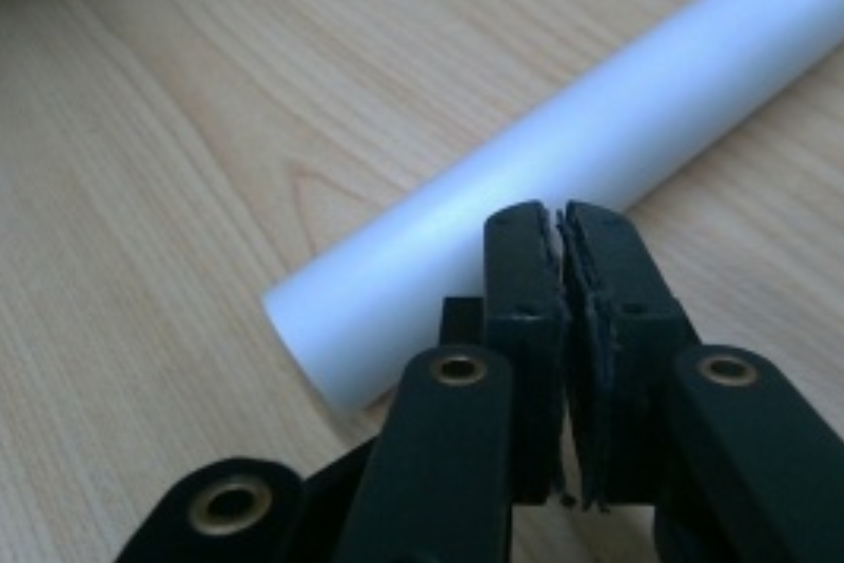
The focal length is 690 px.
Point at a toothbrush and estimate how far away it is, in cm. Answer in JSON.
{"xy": [595, 147], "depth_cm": 10.8}
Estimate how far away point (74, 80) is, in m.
0.181
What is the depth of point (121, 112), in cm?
17.1
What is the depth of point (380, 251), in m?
0.103
